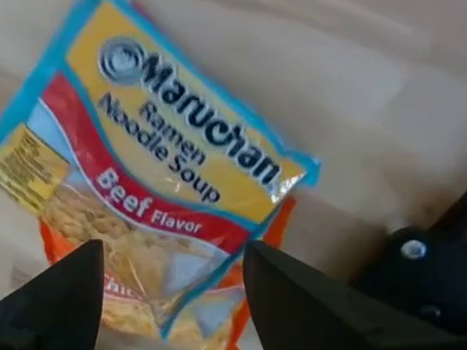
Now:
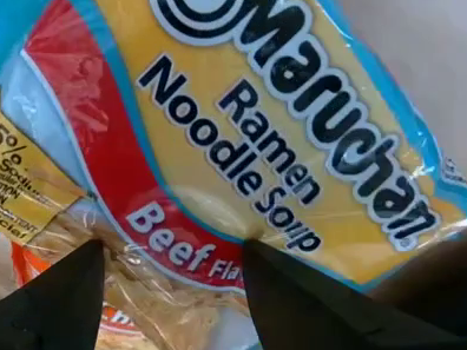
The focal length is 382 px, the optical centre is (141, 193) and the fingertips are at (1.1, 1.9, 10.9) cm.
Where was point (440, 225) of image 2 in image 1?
[285, 172]
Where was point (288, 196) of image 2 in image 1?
[188, 161]
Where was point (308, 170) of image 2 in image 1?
[194, 144]
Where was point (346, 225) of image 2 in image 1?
[229, 178]
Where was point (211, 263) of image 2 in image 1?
[152, 212]
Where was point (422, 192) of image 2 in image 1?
[266, 152]
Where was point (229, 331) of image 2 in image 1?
[177, 265]
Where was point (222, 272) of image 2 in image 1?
[160, 220]
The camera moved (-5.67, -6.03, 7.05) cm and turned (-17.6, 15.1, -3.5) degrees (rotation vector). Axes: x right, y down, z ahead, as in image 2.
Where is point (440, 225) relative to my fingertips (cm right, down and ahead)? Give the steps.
Same point in image 1: (285, 172)
Lens distortion: small
With the camera's turn undone = (285, 172) rotated by (17.6, -15.1, 3.5) degrees = (187, 59)
Shift in x = 187 − 440 = -253 px
Pixels from centre = 187 − 141 = 46 px
Depth = (focal length × move right − pixels from centre × move ahead) / shift = (382 × (-5.67) − 46 × 7.05) / (-253) = (-2165.94 − 324.3) / (-253) = -2490.24 / (-253) = 9.8 cm
Right of the camera = (x − centre x) × depth / focal length = (440 − 141) × 9.8 / 382 = 7.7 cm
Down from the camera = (y − centre y) × depth / focal length = (225 − 193) × 9.8 / 382 = 0.8 cm
Offset = (right, down, depth) − fingertips = (7.7, 0.8, 9.8) − (1.1, 1.9, 10.9) = (6.6, -1.1, -1.1) cm
Would closing now pinch that exact spot? no
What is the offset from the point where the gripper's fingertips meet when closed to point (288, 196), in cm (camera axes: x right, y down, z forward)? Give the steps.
Same point in image 1: (188, 161)
Lens distortion: small
With the camera's turn undone = (188, 161) rotated by (17.6, -15.1, 3.5) degrees = (92, 35)
Shift in x = 92 − 288 = -196 px
Pixels from centre = 92 − 141 = -49 px
Depth = (focal length × move right − pixels from centre × move ahead) / shift = (382 × (-5.67) − (-49) × 7.05) / (-196) = (-2165.94 − (-345.45)) / (-196) = -1820.49 / (-196) = 9.3 cm
Right of the camera = (x − centre x) × depth / focal length = (288 − 141) × 9.3 / 382 = 3.6 cm
Down from the camera = (y − centre y) × depth / focal length = (196 − 193) × 9.3 / 382 = 0.1 cm
Offset = (right, down, depth) − fingertips = (3.6, 0.1, 9.3) − (1.1, 1.9, 10.9) = (2.5, -1.8, -1.6) cm
Would closing now pinch that exact spot? no
